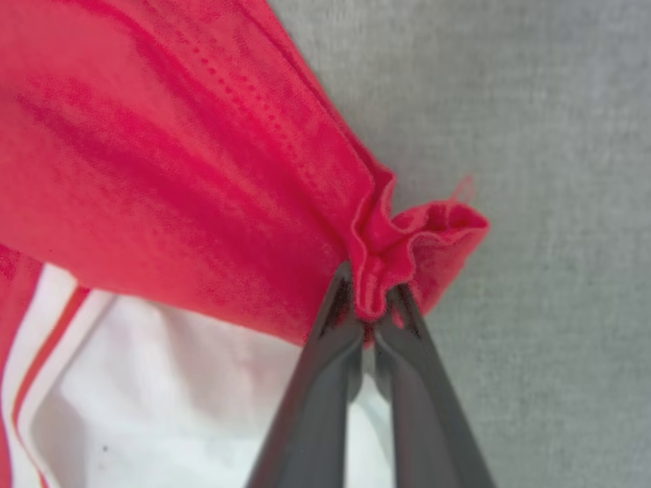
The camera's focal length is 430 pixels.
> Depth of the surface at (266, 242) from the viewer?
115 mm
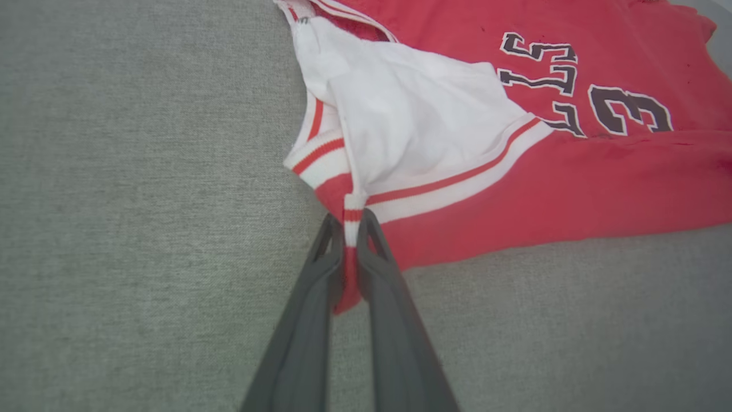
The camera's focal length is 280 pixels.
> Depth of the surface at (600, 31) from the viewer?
243 mm
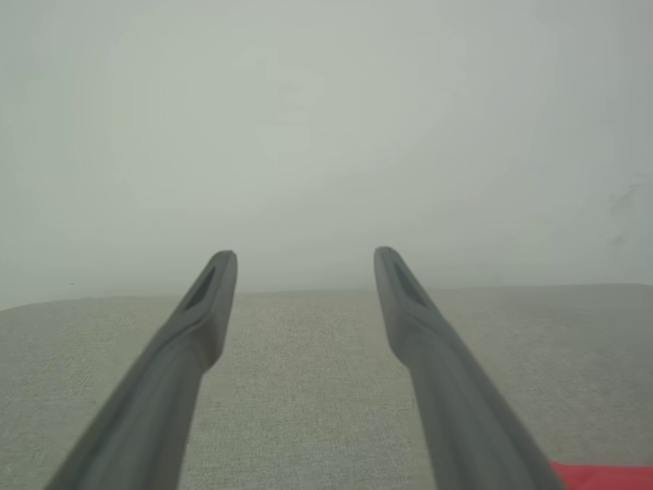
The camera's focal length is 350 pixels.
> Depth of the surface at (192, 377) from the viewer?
73 mm
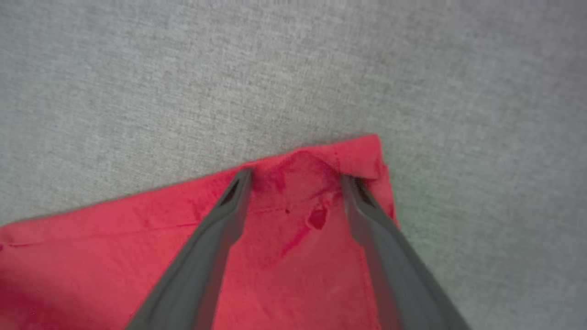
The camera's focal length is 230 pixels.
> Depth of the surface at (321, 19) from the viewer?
86 mm
